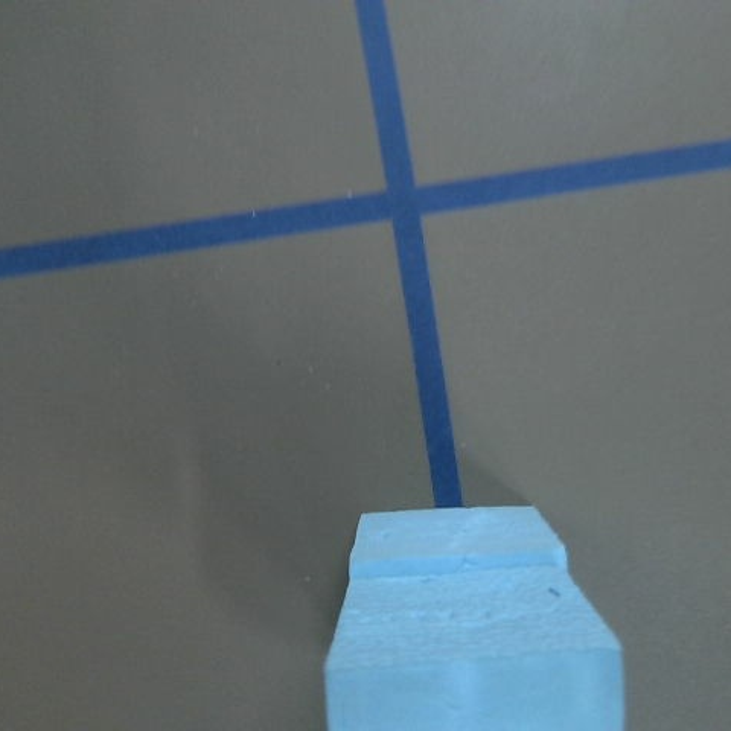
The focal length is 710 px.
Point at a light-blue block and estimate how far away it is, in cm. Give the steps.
Location: (469, 631)
Edge pixels: (340, 619), (600, 619)
Span in the image = 600 - 340 = 260 px
Actual span ≈ 5.2 cm
Depth = focal length · actual span / span in the image = 710 · 5.2 / 260 = 14.2 cm
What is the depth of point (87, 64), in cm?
22.0
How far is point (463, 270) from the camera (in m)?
0.227
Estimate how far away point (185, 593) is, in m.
0.228
